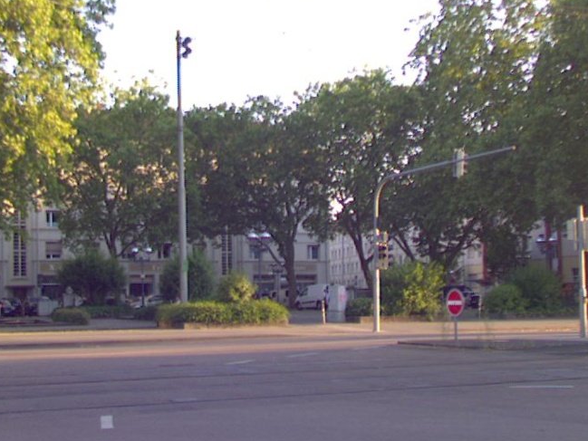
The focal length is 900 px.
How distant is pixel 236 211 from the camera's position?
245 feet

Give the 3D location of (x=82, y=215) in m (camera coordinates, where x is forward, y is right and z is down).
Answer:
(73.66, -17.55, -0.45)

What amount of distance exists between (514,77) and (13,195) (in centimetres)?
3414

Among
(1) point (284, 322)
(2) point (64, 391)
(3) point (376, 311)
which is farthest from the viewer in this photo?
(3) point (376, 311)

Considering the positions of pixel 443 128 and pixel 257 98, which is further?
pixel 257 98

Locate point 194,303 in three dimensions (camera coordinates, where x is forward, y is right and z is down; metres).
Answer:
(41.57, -4.64, 3.78)

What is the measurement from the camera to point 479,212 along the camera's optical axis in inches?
2276

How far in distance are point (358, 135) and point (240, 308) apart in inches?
1278

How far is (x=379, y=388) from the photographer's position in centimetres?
1237

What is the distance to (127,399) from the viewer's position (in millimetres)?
11144

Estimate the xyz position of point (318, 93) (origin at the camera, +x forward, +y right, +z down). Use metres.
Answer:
(73.70, 1.82, -9.84)

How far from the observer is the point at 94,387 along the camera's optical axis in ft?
41.2

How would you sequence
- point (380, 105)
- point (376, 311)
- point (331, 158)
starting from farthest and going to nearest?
point (331, 158), point (380, 105), point (376, 311)

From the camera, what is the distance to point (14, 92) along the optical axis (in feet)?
99.3

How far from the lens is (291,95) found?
7816 cm

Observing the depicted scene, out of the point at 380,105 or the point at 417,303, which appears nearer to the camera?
the point at 417,303

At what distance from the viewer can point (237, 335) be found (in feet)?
106

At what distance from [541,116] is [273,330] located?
2019 cm

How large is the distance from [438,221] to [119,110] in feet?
81.5

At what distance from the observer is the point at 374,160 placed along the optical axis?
69078 millimetres

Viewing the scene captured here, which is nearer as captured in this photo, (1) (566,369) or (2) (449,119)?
(1) (566,369)

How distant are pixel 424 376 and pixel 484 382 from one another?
1.34m

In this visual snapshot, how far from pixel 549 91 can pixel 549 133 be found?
332cm
